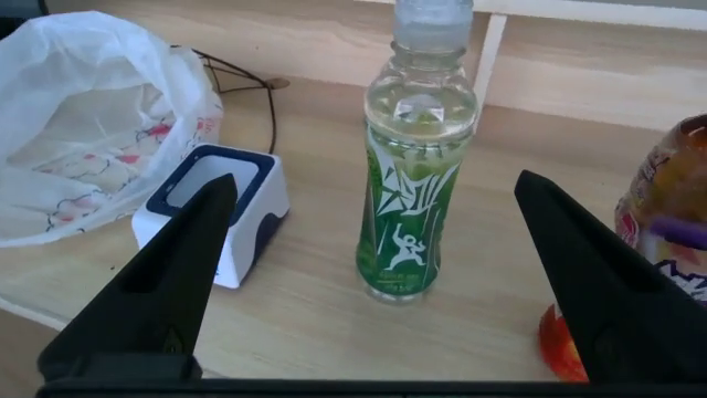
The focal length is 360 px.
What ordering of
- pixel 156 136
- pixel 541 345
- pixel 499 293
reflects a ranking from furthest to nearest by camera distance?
pixel 156 136 → pixel 499 293 → pixel 541 345

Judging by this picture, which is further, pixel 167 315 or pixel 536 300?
pixel 536 300

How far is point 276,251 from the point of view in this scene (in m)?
0.351

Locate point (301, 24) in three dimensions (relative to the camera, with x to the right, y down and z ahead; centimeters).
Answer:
(-8.6, -29.0, 60.8)

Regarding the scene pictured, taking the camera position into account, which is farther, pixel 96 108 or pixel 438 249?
pixel 96 108

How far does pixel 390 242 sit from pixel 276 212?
5.66 inches

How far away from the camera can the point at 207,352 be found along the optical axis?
0.277 metres

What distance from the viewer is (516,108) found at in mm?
556

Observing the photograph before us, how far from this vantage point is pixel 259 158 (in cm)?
34.4

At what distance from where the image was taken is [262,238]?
0.335 meters

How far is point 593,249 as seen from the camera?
0.087m

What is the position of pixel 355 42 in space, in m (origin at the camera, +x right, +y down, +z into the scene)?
(0.005, -0.255, 0.594)

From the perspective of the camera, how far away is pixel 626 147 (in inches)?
18.81

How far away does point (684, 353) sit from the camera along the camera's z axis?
2.52 inches

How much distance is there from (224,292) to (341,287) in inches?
4.02

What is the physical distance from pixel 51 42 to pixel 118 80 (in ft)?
0.275

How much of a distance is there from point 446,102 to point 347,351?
194 millimetres

